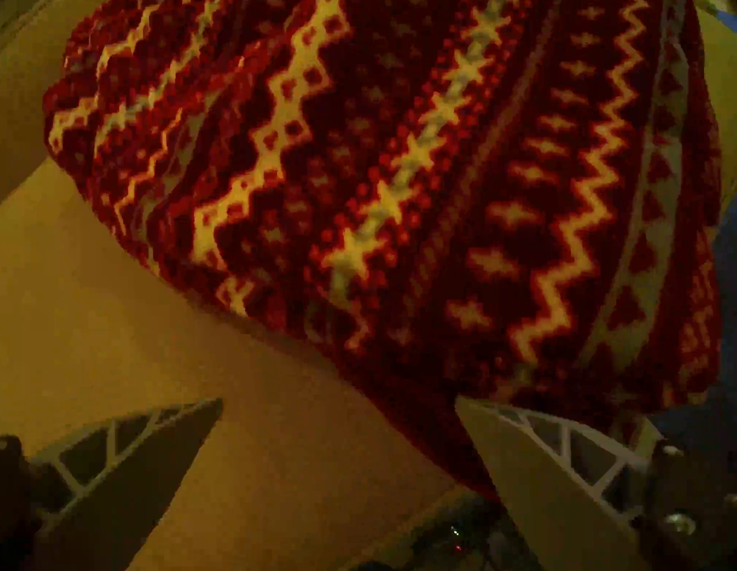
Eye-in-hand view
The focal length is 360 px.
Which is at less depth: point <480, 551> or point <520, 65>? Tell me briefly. For point <480, 551> versus point <520, 65>, closer to the camera is point <520, 65>.
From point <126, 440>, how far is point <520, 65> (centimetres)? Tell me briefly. distance from point <126, 440> to point <520, 65> is roughly 19.4 centimetres
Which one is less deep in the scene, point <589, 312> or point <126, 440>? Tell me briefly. Depth-wise, of point <589, 312> and point <126, 440>, the nearer is point <126, 440>.
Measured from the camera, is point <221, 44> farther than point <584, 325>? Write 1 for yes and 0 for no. 1
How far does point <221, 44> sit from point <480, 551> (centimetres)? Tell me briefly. The 3D distance between point <480, 551> and point <221, 44> comes to 75.3 centimetres.
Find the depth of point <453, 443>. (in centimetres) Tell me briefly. In camera coordinates, point <453, 443> has a depth of 16.4 centimetres.
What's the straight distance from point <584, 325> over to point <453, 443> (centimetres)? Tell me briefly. The 3D distance between point <584, 325> and point <453, 443> comes to 9.6 centimetres.
